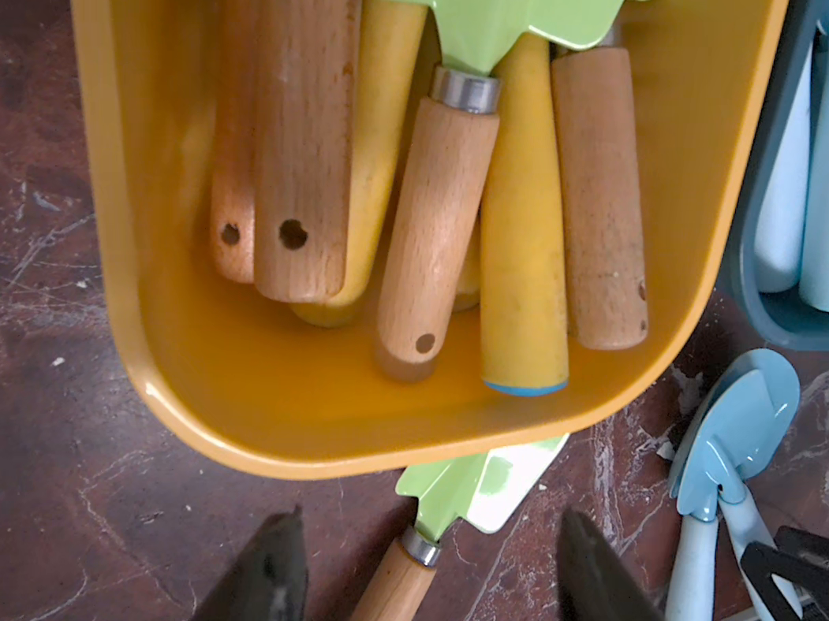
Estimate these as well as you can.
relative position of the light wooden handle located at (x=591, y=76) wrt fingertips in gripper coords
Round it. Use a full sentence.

For the tool tip to get to the light wooden handle located at (x=591, y=76), move it 2 in to the right, 2 in up and 3 in forward.

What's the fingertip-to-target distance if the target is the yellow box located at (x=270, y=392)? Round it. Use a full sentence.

The distance separating the yellow box located at (x=270, y=392) from the fingertips is 3 in.

